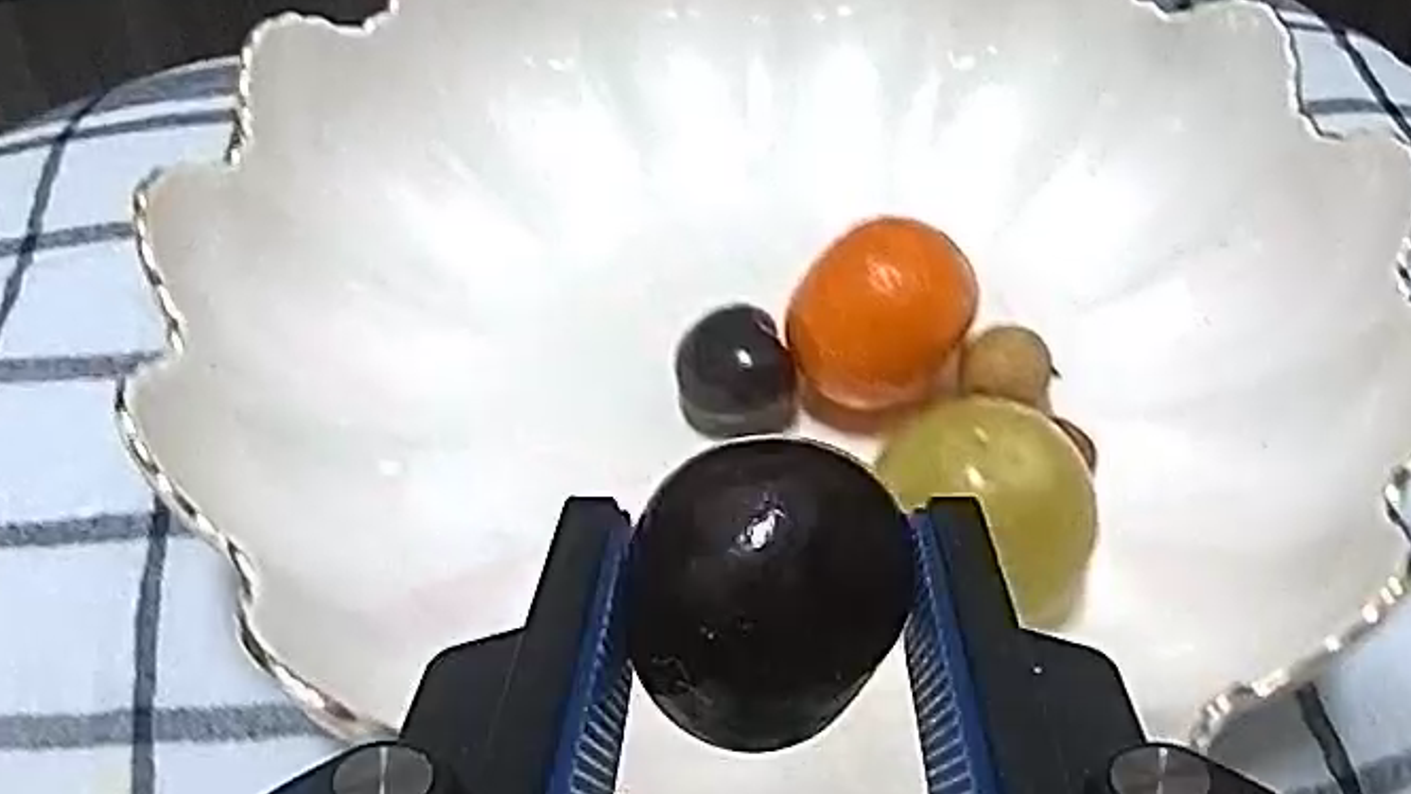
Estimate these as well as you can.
A robot must reject the incorrect claim about distance to the camera. Which does it reject: the orange fruit at (883, 306) is nearer or the dark round plum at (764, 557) is nearer? Answer: the orange fruit is nearer
If the camera faces along -z, as in OpenGL, which would have the smaller z coordinate, the orange fruit at (883, 306) or the dark round plum? Answer: the orange fruit
Would the white scalloped bowl at (436, 279) be on the right or left hand side of a person facing the camera head-on? Answer: right
If you cut the picture in two and binned the half with the part of the white scalloped bowl at (436, 279), which half, right or left, did you bin? Answer: left
